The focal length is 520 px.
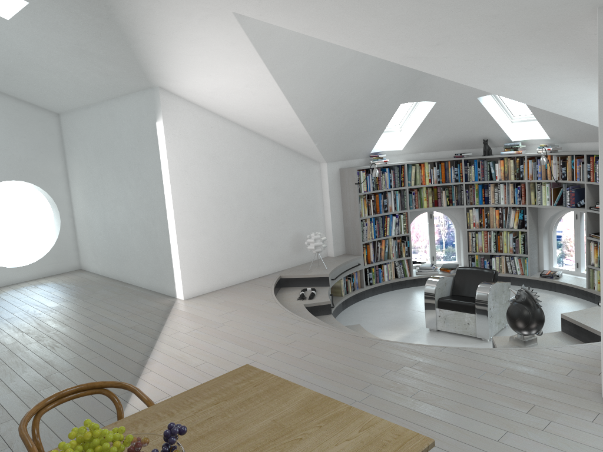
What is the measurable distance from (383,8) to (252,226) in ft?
13.6

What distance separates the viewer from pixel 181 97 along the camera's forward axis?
20.9ft

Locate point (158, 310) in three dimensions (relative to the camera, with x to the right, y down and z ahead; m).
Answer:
(-1.68, 1.18, 6.15)

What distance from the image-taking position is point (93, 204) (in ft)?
26.6

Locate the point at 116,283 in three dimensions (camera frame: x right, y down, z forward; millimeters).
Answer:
(-2709, 1077, 7634)

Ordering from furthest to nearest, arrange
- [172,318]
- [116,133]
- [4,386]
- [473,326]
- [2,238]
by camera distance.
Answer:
[2,238] > [116,133] > [473,326] > [172,318] > [4,386]

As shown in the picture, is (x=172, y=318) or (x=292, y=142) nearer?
(x=172, y=318)

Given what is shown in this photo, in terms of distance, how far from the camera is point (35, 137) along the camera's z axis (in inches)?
329

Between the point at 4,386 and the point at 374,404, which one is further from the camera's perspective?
the point at 4,386

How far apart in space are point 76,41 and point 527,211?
256 inches

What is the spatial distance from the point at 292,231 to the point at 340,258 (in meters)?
0.91

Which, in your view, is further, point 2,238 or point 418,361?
point 2,238

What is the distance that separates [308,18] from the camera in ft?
12.9

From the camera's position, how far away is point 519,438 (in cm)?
304

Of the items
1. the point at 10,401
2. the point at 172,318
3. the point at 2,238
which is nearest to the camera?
the point at 10,401

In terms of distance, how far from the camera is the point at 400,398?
3609 millimetres

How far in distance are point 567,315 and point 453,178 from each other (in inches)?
151

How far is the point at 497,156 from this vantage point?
26.4 ft

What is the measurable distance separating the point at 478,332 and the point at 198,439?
16.5 ft

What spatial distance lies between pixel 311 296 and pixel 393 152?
3106 mm

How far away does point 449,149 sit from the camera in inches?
339

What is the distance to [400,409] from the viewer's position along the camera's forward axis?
346cm

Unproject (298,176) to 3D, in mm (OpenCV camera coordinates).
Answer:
(-48, -507, 7753)
